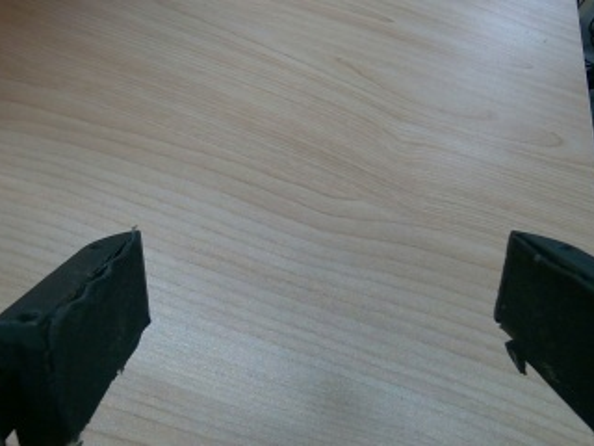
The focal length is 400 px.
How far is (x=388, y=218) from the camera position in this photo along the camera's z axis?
194 millimetres

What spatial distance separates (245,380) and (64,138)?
137mm

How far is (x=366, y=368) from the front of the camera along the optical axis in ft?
0.519

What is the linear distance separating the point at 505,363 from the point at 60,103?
0.236 meters

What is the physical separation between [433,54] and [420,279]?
158mm

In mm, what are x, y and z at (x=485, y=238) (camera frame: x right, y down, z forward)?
(92, 8, 199)

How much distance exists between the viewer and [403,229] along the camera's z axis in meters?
0.193

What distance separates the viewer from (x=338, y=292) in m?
0.172

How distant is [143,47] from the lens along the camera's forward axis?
0.725 feet

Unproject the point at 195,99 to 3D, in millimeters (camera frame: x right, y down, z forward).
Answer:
(-53, -65, 209)

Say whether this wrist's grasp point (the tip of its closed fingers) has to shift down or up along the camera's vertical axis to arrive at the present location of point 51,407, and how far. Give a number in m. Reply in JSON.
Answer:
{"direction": "down", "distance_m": 0.021}

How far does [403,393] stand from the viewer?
15.6 cm

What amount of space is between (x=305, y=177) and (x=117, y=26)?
141mm

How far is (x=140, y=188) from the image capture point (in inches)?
7.04

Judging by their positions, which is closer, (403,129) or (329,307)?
(329,307)

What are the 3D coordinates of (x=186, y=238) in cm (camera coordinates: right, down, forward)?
(-4.7, 0.7, 17.1)

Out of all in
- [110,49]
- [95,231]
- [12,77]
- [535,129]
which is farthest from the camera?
[535,129]

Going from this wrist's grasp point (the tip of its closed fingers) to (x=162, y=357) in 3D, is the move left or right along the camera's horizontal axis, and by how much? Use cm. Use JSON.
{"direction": "left", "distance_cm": 5.5}

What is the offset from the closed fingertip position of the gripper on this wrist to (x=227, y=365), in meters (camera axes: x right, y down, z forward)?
(-0.031, 0.046, 0.037)

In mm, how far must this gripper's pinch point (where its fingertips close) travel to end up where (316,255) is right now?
66

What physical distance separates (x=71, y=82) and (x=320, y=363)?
0.182m

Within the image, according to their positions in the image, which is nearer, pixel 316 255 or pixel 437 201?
pixel 316 255

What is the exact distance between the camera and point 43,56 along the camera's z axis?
20.6 cm

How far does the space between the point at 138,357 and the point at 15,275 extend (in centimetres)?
5.8

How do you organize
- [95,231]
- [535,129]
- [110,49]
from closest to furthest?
[95,231] → [110,49] → [535,129]

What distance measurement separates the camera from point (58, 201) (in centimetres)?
16.8

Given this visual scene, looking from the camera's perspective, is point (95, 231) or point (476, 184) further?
point (476, 184)
